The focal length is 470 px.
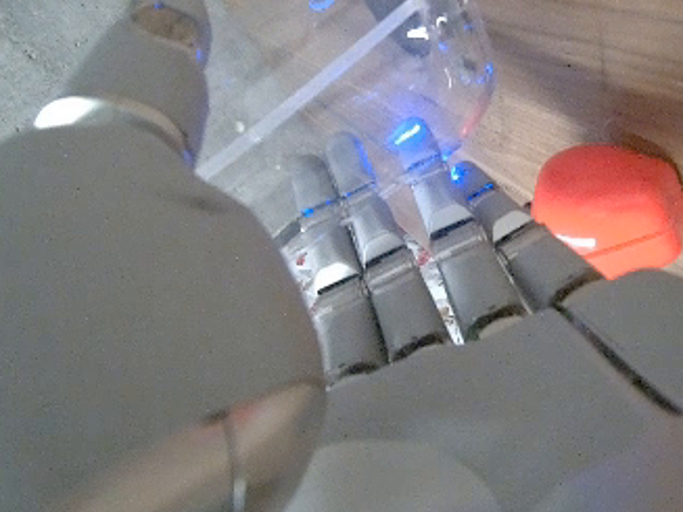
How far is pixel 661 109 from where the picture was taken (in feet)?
0.502

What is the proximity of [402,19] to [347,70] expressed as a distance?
20 millimetres

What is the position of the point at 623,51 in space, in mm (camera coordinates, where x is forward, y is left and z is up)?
(151, -101, 67)

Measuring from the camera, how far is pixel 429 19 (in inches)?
5.00

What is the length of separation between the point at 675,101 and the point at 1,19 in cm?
85.4

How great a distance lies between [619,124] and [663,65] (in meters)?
0.038

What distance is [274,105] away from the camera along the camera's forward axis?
136mm

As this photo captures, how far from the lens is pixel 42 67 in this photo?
76.3cm

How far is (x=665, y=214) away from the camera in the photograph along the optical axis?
0.506 feet

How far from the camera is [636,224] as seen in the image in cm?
15.8

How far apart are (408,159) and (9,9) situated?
80.5 cm

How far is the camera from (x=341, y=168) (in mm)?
136

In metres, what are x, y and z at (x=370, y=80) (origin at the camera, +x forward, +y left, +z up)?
(0.132, -0.009, 0.046)

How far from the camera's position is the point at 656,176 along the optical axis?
0.159 m

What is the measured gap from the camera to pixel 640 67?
150 millimetres

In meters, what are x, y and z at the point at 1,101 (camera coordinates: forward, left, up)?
(0.762, 0.488, 0.210)

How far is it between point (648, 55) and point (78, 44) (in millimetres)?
829
